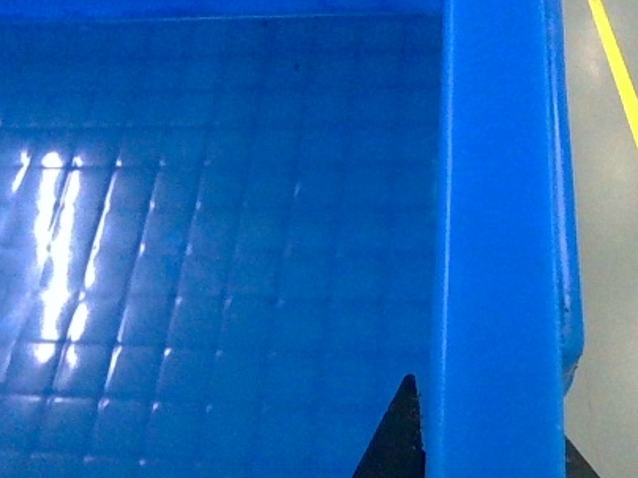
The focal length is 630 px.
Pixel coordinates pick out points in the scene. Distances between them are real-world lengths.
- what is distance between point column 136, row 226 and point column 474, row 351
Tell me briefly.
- Looks like 23.4 cm.
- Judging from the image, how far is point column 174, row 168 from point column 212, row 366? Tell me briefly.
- Straight line: 9.5 cm.
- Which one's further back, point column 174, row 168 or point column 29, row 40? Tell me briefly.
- Point column 29, row 40 is further.
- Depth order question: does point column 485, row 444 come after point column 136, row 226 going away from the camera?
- no
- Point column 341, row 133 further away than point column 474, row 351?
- yes
